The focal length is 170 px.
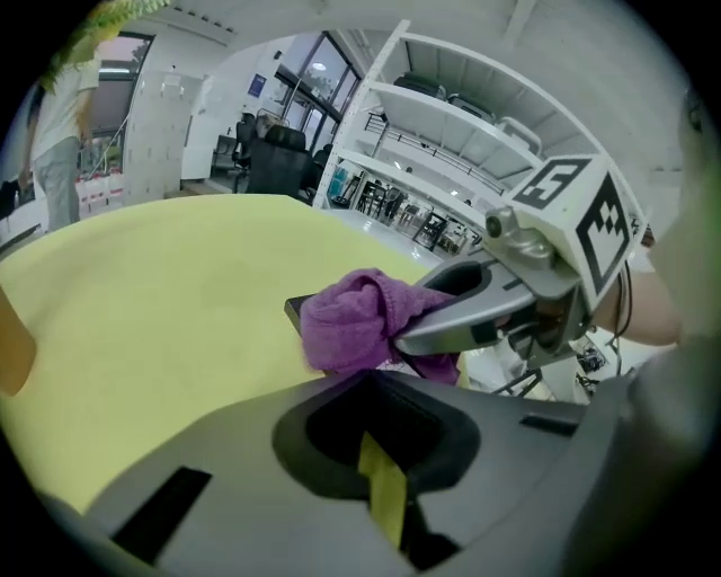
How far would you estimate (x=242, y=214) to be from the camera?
11.05 inches

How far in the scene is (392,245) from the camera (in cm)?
106.0

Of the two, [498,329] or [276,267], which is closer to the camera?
[498,329]

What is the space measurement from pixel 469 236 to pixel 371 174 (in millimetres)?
4651

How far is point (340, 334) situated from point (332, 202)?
3873mm

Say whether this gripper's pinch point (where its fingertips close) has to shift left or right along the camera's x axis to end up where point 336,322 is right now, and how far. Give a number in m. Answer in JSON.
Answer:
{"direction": "left", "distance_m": 0.025}

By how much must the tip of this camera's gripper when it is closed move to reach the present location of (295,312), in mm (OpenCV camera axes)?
(-66, -32, 29)

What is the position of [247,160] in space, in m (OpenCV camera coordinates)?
(-1.924, -2.101, 2.096)

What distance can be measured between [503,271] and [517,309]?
0.035 metres

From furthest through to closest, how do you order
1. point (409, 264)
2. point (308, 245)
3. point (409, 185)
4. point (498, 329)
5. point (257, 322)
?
point (409, 185) → point (409, 264) → point (308, 245) → point (257, 322) → point (498, 329)

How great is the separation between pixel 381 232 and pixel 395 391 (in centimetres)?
120.2

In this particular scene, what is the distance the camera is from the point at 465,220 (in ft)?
3.019

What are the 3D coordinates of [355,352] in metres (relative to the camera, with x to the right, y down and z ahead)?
(-0.006, 0.045, 0.114)

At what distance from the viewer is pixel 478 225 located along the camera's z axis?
31.20 inches

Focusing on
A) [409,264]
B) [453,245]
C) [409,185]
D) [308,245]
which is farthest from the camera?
[453,245]

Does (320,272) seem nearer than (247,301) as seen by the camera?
No

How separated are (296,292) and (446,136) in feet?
4.442

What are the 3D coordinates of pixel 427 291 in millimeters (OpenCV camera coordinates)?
(48, 3, 125)

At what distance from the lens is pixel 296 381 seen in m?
0.107

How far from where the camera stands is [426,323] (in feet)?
0.360

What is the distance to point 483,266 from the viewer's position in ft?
0.385

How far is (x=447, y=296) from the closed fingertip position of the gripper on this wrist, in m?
0.076

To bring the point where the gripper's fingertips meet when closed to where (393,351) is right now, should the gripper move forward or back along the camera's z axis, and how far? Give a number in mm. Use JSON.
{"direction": "forward", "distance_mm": 26}

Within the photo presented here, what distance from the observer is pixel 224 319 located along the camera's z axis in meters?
0.116

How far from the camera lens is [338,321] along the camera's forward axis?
0.106 m

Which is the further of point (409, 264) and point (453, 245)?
point (453, 245)

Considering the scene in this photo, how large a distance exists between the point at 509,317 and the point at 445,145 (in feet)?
4.975
